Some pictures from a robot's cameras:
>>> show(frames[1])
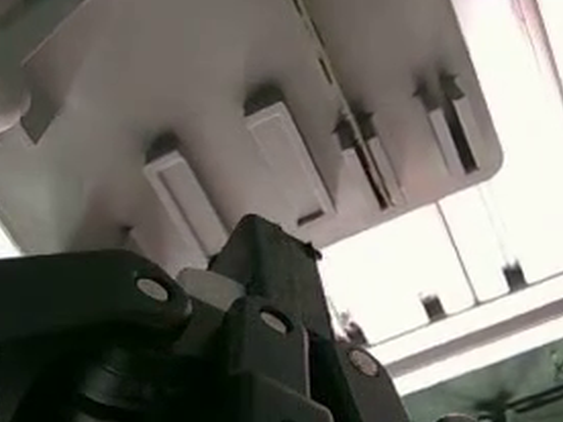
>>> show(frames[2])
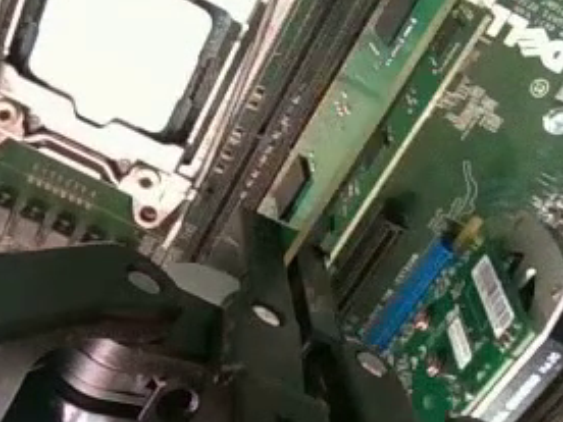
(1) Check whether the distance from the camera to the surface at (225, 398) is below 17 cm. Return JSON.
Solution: {"value": true}
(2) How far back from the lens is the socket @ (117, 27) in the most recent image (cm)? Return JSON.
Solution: {"value_cm": 23}
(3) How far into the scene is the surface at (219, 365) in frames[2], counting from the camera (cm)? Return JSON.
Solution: {"value_cm": 11}
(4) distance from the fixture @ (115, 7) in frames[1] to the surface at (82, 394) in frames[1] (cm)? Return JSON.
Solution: {"value_cm": 24}
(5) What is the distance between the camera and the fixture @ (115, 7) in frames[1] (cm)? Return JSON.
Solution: {"value_cm": 32}
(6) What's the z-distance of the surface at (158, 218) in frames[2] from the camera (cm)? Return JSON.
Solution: {"value_cm": 26}
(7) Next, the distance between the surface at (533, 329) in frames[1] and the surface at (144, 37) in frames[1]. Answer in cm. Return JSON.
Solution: {"value_cm": 23}
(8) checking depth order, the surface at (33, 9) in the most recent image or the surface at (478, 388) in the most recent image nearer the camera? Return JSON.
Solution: {"value": "surface at (478, 388) in the most recent image"}
